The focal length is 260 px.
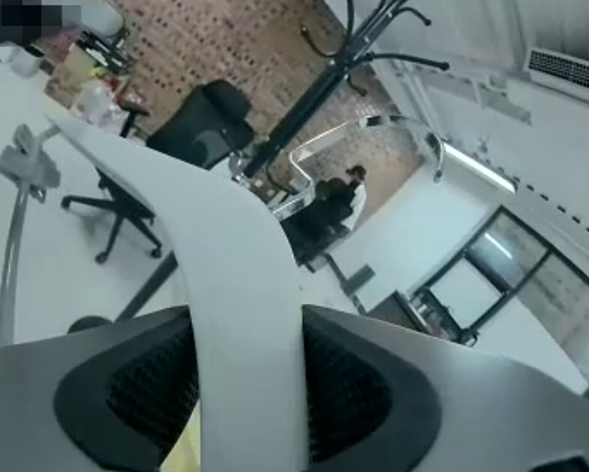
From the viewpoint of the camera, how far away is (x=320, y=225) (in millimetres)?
4211

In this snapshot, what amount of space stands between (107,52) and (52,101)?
106.4cm

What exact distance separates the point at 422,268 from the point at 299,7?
19.082 feet

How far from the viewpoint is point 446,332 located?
5.27 meters

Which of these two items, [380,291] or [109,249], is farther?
[380,291]

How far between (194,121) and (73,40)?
2.70 metres

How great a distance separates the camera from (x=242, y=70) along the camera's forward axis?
3390 mm

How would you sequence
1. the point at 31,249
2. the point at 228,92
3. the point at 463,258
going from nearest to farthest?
the point at 31,249 → the point at 228,92 → the point at 463,258

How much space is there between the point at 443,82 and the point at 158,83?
4.72 meters

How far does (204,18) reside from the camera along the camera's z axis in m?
2.65

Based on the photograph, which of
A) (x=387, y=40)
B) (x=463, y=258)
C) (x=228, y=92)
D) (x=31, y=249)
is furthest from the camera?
(x=463, y=258)

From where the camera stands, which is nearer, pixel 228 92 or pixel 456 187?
pixel 228 92

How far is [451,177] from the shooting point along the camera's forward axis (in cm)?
623.2

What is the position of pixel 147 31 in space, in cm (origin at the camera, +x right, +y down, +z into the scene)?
(-192.3, -267.7, 245.9)

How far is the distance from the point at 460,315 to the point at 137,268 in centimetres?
598.8

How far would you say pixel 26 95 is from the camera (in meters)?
1.81

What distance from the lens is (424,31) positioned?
3110mm

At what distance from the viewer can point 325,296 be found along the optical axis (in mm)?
5409

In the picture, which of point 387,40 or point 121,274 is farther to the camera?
point 387,40

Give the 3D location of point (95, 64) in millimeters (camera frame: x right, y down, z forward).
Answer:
(-2324, -1929, 2093)

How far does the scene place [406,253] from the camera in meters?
6.37

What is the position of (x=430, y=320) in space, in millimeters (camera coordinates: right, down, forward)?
(2743, 1771, 5280)

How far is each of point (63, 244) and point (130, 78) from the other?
8.737ft
